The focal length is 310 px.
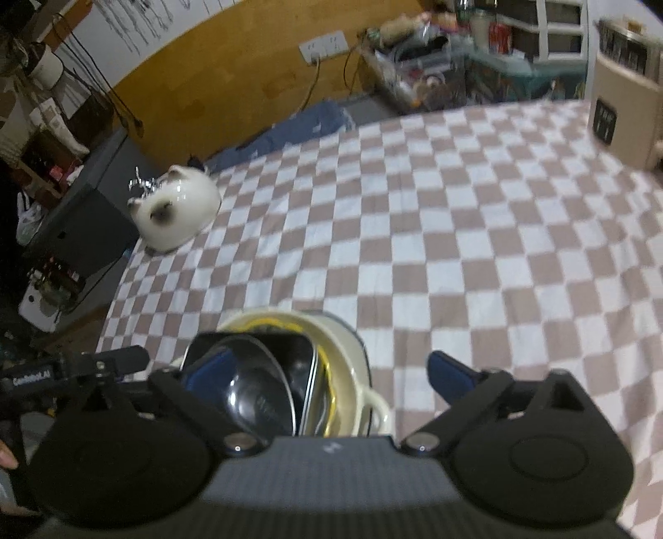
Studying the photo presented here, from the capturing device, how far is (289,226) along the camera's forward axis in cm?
42.2

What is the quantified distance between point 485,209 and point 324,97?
38.05 inches

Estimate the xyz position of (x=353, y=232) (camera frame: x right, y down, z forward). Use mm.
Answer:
(26, -63, 371)

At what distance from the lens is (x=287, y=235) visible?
1.349ft

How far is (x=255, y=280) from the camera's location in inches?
15.30

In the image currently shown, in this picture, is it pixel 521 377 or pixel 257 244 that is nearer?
pixel 521 377

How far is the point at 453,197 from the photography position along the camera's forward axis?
1.133ft

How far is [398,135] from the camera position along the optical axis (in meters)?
0.450

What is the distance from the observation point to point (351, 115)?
0.943 meters

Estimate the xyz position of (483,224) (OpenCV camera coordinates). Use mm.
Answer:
(169, -67, 311)

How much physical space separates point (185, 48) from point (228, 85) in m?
0.238

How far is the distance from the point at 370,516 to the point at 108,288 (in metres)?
1.317

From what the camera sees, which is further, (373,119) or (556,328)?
(373,119)

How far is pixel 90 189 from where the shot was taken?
781mm

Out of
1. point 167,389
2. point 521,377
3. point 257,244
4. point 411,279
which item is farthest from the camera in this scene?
point 257,244

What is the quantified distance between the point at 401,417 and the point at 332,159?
397mm

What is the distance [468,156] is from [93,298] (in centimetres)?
137.7

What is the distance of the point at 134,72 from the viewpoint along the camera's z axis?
2.587 feet

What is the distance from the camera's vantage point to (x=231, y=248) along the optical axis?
1.455 feet

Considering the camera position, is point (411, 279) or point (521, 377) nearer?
point (521, 377)

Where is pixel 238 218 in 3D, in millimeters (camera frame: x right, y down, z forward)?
(-154, -108, 479)

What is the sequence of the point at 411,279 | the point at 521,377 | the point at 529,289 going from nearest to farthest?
the point at 521,377, the point at 529,289, the point at 411,279

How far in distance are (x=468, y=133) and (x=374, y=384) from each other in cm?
38.8
